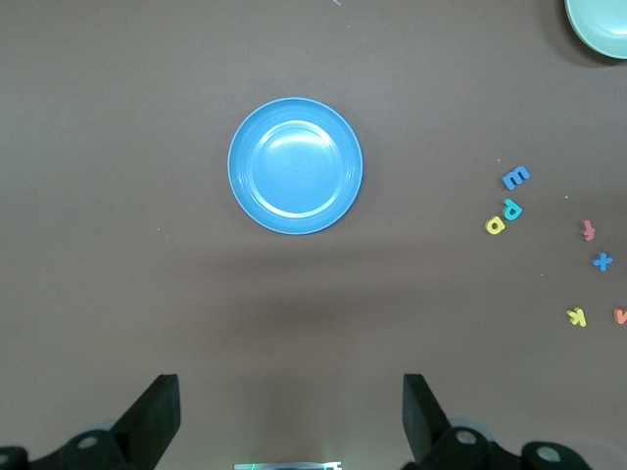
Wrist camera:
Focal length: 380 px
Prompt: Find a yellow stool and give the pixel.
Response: can't see any yellow stool

Prompt: How far does the camera sit from the spot at pixel (260, 383)? Give it in centimeters. Number only.
Response: 65

Prompt: Taking depth into account, what's the distance between the spot at pixel (293, 112) and the spot at pixel (68, 403)? Give it in centimeters. Number only.
Response: 62

Prompt: Where in the image do you see a blue plate, and how far from the camera (in centimeters)?
Response: (295, 164), 57 centimetres

